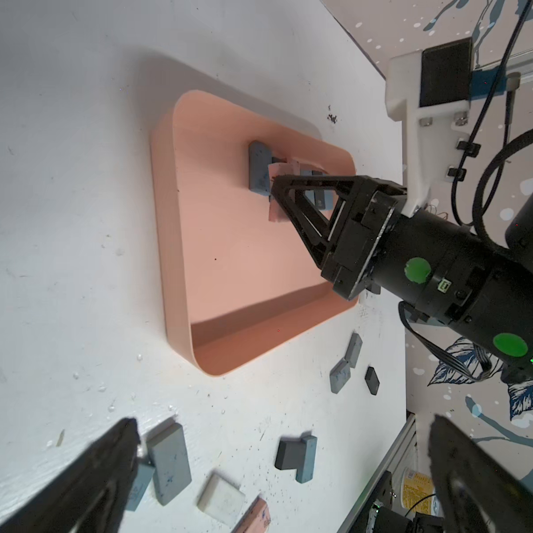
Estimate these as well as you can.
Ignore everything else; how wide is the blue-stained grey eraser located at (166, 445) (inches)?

Approx. 1.0 in

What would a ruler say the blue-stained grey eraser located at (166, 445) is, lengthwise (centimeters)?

Approx. 4.7 cm

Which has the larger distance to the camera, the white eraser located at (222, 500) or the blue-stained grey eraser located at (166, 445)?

The white eraser

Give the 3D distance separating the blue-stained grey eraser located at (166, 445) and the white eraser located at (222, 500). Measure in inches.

Approx. 3.3 in

